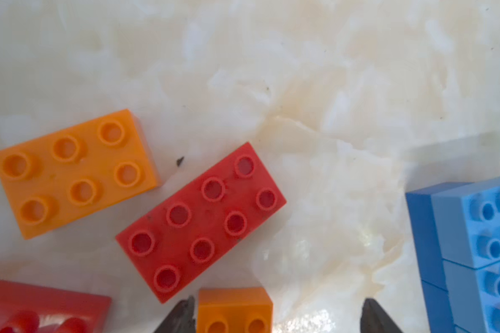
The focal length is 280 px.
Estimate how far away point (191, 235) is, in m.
0.116
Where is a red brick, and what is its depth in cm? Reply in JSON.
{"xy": [201, 222], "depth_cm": 11.7}
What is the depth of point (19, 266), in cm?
11.6
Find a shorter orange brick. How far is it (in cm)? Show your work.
Pixel: (74, 172)
Opposite edges: (61, 130), (93, 212)
Apparent size = √((93 - 61)² + (212 - 130)²) = 88 px
Physical size ≈ 3.1 cm
Distance = focal length × physical size / apparent size = 280 × 3.1 / 88 = 9.9 cm
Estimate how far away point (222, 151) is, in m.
0.140
